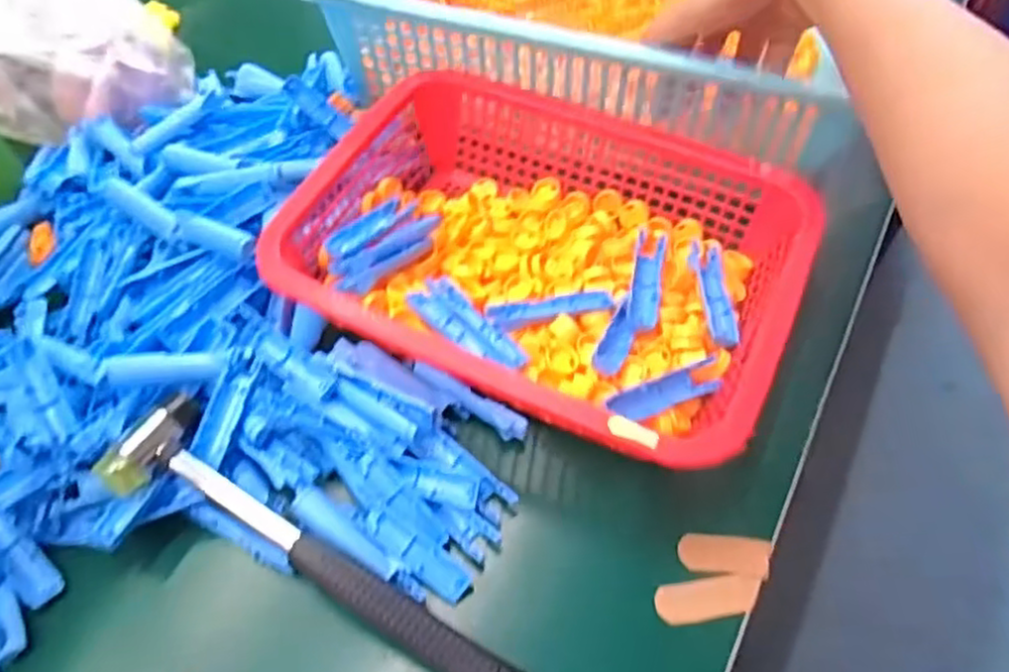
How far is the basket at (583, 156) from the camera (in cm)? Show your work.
Edges: (283, 202), (778, 369)
Actual span ≈ 31.6 cm
Apparent span = √((778 − 283)² + (369 − 202)²) = 522 px
Focal length ≈ 720 px
Depth = focal length × actual span ÷ apparent span = 720 × 31.6 ÷ 522 = 43.6 cm
